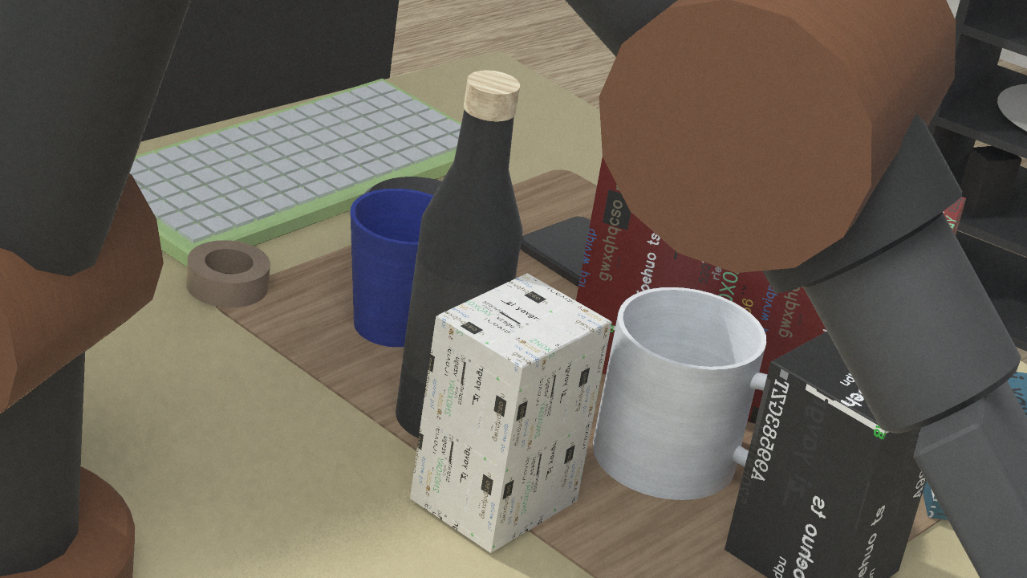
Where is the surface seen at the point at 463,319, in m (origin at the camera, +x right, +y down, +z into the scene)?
(-0.028, 0.017, 1.133)

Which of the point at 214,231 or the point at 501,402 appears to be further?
the point at 214,231

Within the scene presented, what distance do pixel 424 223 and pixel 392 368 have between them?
15.1cm

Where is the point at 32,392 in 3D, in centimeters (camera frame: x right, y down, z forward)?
(-23.2, 5.0, 99.1)

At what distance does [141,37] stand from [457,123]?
72.9 centimetres

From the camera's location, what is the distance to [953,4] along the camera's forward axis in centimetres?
399.4

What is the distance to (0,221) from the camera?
3.038 feet

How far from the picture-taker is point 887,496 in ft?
3.73

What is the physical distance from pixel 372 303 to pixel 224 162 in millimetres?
227

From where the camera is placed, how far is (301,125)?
5.079 ft

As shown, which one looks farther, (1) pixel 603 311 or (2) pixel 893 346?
(1) pixel 603 311

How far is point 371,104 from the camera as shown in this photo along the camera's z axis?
1598mm

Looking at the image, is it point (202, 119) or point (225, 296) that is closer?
point (225, 296)

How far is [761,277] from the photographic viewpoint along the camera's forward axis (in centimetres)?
126.7

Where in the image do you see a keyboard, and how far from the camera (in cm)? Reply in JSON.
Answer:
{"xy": [291, 166], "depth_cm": 149.1}

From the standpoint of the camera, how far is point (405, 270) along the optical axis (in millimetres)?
1295

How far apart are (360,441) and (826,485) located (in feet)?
0.95

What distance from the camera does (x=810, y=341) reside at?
3.785 ft
